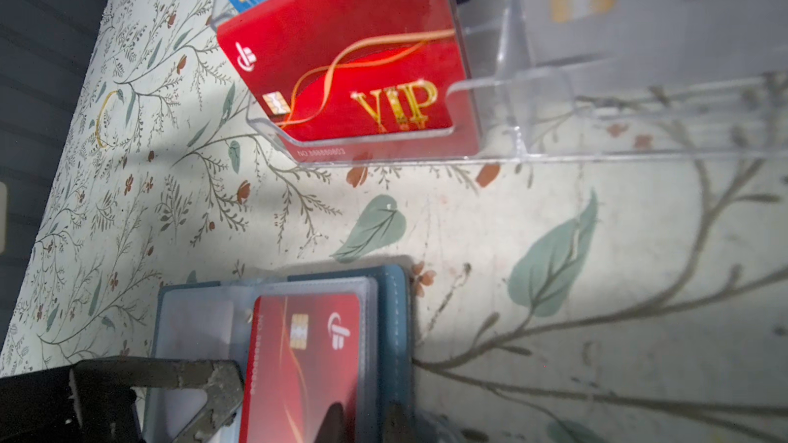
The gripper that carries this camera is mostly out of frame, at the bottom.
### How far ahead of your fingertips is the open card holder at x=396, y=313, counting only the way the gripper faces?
22 mm

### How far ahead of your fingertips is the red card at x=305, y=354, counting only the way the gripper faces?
21 mm

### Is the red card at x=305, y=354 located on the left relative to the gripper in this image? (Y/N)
Y

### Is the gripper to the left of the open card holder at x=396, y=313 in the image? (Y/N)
Y

